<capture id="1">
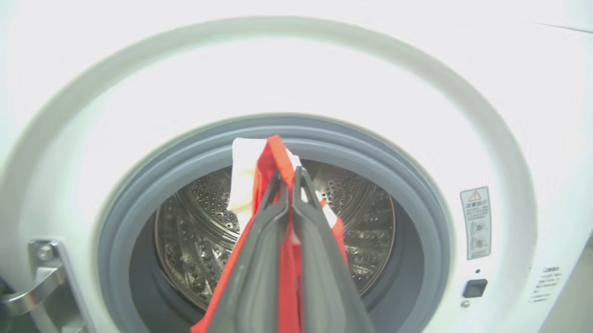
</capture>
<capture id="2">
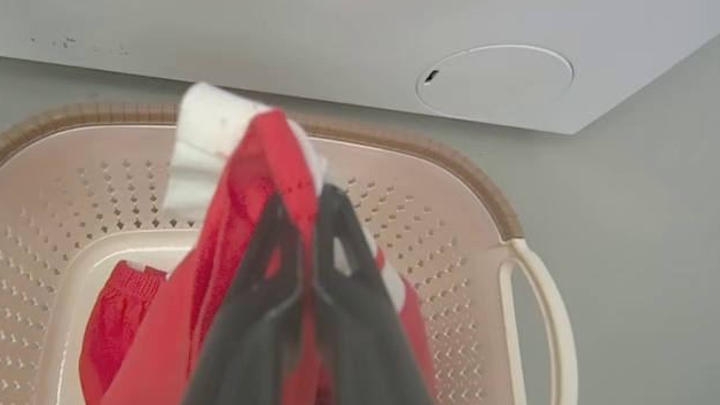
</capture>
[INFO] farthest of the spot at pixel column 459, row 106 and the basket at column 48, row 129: The spot at pixel column 459, row 106
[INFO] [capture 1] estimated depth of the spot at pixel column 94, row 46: 0.131 m
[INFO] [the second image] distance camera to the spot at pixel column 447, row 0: 0.342 m
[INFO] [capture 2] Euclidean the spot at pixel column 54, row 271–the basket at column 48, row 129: 0.132 m
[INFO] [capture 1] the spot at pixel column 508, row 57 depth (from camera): 0.142 m
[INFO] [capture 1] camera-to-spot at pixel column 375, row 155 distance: 0.174 m
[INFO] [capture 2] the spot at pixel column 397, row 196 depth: 0.359 m
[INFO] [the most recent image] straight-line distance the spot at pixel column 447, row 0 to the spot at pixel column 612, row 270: 0.301 m
